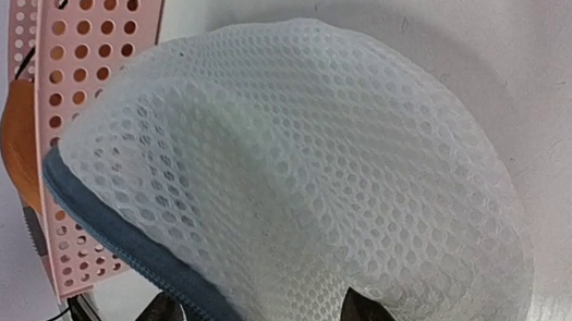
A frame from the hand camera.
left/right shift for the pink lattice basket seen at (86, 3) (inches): left: 4
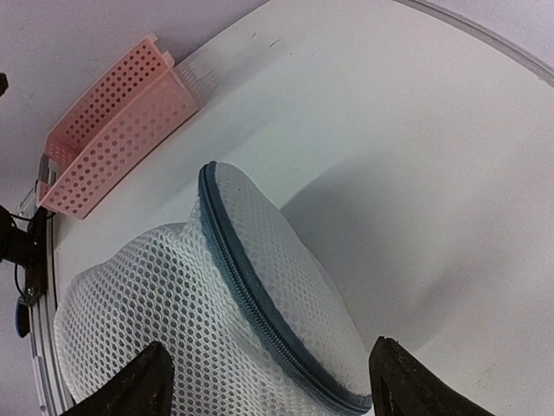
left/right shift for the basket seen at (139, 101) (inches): left: 7
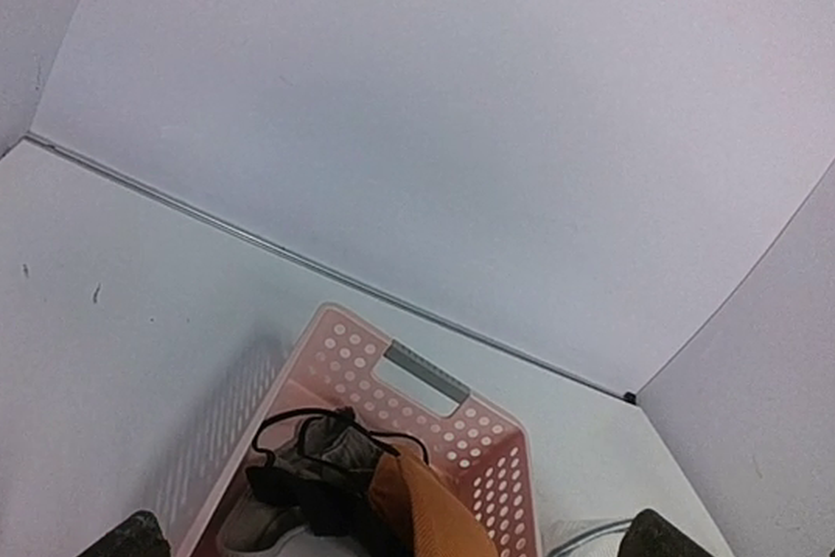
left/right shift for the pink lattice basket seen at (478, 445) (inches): right: 3
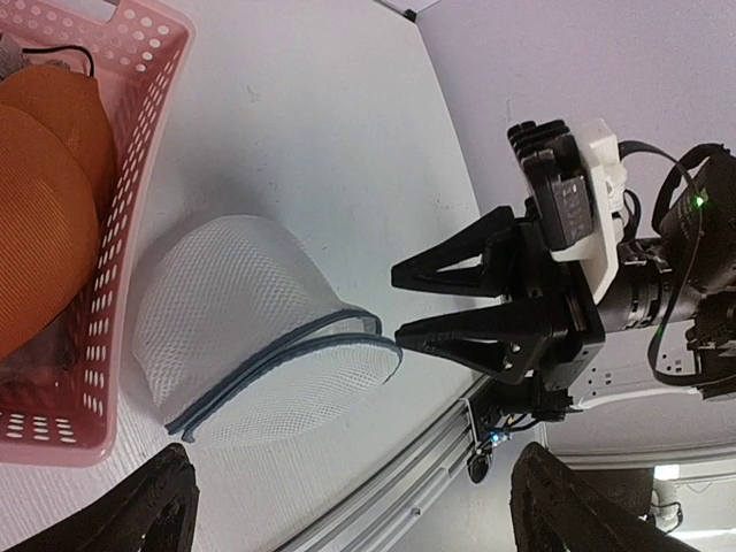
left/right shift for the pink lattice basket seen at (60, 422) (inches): left: 7
